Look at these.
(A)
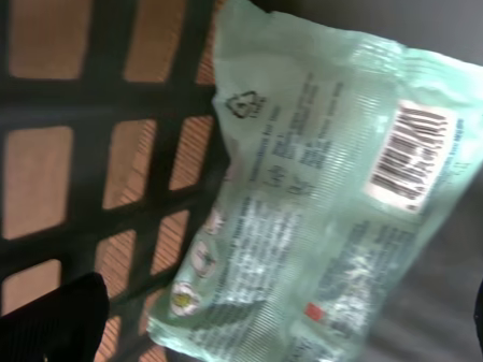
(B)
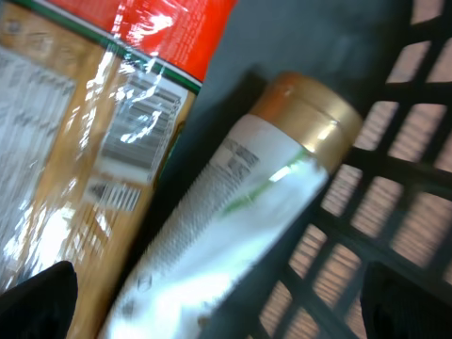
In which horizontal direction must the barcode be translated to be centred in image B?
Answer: right
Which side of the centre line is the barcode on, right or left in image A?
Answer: right
